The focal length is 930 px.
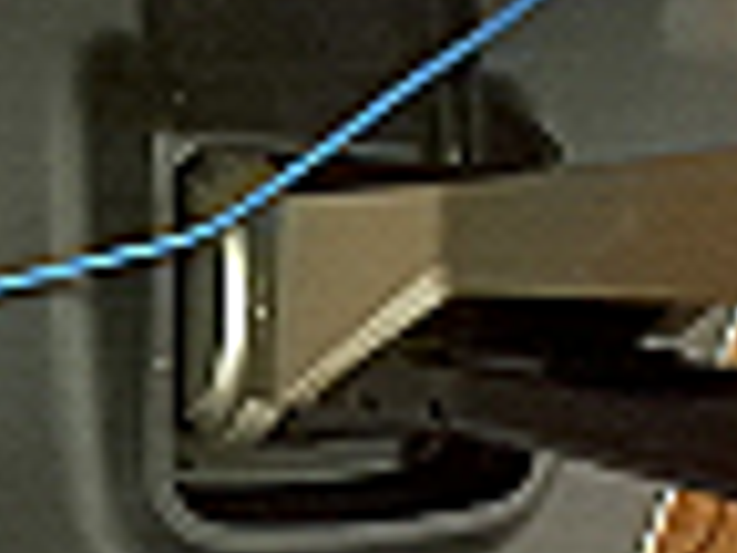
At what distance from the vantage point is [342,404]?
36.1 centimetres

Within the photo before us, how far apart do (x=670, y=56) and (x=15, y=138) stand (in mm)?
391

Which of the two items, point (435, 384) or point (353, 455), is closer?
point (435, 384)

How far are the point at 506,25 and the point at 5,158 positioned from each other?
0.922 ft

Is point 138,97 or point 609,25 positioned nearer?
point 138,97

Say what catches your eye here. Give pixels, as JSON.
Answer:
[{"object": "loose blue cable", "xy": [148, 250]}]

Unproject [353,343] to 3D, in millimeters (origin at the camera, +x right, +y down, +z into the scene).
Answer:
(-6, 22, 308)

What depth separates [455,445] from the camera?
51.2 cm

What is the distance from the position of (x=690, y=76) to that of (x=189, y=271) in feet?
1.188

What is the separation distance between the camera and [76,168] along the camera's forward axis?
0.402m

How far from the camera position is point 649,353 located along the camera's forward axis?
0.997ft

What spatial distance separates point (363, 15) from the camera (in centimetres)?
51.5

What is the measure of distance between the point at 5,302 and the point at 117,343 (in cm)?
5.2

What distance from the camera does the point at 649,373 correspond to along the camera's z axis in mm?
301

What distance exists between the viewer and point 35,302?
393 mm

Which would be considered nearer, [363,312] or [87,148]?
[363,312]

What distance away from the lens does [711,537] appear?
3.696ft

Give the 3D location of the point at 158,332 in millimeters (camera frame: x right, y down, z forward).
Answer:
(-91, 24, 395)
